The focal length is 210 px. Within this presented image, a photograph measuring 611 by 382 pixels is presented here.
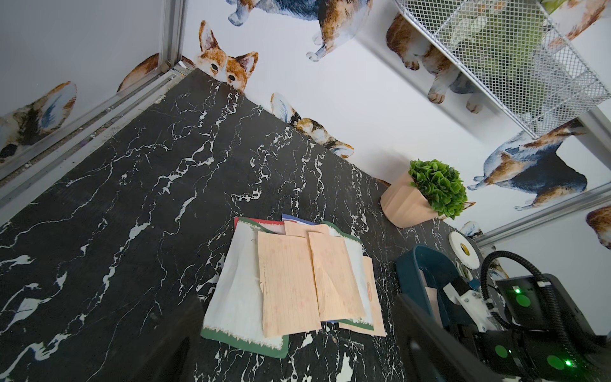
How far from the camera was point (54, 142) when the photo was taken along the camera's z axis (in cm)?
30.9

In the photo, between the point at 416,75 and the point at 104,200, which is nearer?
the point at 104,200

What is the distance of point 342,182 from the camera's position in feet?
1.893

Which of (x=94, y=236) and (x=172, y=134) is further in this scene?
(x=172, y=134)

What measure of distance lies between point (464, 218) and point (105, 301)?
1002 mm

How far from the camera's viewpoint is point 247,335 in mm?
274

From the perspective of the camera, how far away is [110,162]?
0.310m

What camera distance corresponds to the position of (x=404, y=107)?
552 millimetres

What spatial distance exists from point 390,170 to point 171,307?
654 millimetres

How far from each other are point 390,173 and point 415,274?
34.1 cm

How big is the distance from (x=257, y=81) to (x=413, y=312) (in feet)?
1.924

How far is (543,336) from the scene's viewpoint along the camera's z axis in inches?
11.77

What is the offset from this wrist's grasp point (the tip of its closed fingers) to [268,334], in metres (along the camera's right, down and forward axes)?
(-0.040, 0.132, 0.187)

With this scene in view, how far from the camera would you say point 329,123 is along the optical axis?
614 millimetres

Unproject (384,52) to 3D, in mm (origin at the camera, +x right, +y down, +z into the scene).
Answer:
(192, -282, 477)

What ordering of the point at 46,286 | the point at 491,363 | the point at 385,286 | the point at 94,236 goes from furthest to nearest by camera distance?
the point at 385,286 > the point at 491,363 > the point at 94,236 > the point at 46,286

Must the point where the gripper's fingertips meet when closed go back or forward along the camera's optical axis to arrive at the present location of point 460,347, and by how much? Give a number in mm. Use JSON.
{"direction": "back", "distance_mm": 31}

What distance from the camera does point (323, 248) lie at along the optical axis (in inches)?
15.86

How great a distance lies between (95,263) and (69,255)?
0.085 feet

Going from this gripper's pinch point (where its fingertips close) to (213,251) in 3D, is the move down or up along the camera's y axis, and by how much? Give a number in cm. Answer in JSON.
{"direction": "down", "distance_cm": 4.0}

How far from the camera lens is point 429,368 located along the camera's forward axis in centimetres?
7.7

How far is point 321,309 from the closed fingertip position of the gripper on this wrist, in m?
0.286

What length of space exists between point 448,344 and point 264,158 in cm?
43.8

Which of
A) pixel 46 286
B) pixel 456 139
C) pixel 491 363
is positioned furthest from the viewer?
pixel 456 139

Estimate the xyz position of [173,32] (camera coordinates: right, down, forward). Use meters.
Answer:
(-0.283, -0.325, 0.480)

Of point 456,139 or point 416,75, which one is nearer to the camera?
point 416,75

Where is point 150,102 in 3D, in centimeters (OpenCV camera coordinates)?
(-27.8, -14.7, 40.0)
